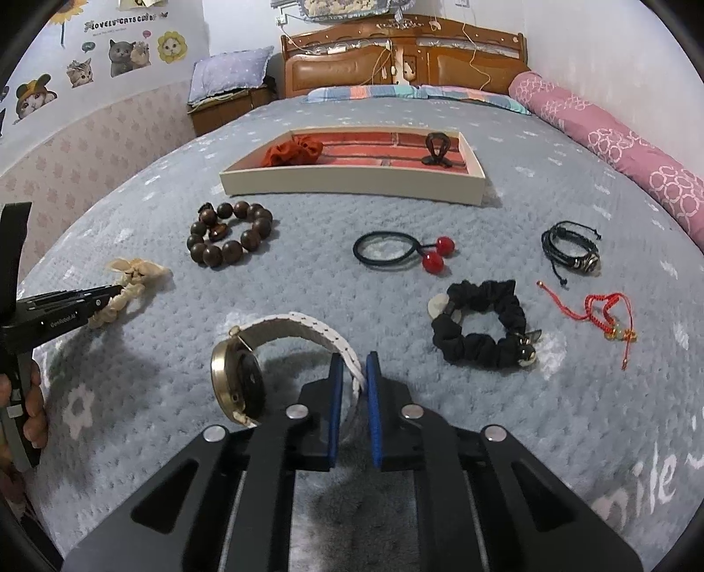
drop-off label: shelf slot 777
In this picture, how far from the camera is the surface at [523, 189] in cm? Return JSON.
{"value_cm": 29.6}
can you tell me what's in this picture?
a gripper is reaching over a bed with a grey cover, where a watch, a beaded bracelet, hair ties, cord bracelets and a shallow box are laid out.
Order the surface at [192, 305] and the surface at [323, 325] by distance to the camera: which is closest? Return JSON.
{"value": "surface at [323, 325]"}
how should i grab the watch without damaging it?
grip it gently by the strap and keep the jaws off the glass face.
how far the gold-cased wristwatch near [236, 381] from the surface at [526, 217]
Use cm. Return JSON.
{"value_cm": 30.3}
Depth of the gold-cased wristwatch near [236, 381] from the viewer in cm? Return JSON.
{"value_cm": 10.2}
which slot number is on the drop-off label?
shelf slot 777
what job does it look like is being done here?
picking up small accessories, probably to tidy them
